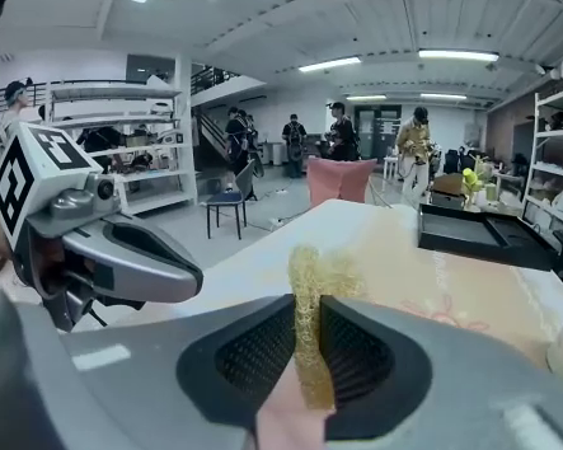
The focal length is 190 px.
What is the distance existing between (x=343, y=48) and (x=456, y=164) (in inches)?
144.12

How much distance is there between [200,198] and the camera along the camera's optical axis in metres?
3.400

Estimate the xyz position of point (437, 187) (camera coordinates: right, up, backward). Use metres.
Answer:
(0.920, 0.202, -0.894)

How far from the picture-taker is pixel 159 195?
304.0cm

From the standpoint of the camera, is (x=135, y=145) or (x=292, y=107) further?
(x=292, y=107)

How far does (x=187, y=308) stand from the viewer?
0.765 feet

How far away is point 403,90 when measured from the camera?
360.3cm

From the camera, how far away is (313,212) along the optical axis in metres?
0.524

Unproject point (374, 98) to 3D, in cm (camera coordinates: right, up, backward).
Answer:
(244.2, 339.5, -408.9)

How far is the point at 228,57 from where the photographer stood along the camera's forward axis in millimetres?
2891

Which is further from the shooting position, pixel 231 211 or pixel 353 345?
pixel 231 211

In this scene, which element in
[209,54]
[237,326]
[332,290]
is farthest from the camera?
[209,54]

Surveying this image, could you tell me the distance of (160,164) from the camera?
125.27 inches

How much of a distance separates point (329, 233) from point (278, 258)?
5.51 inches

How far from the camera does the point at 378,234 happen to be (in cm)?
38.9

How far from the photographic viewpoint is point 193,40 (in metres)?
2.171

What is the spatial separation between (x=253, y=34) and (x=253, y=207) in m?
2.808

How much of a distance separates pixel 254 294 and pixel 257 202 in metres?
2.985

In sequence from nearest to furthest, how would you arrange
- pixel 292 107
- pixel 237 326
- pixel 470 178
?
pixel 237 326, pixel 470 178, pixel 292 107

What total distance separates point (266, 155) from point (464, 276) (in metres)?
5.321

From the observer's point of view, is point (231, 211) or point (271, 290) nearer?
point (271, 290)

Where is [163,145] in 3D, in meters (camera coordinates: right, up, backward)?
(-1.765, 1.103, -2.489)

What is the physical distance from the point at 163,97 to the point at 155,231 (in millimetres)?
3677
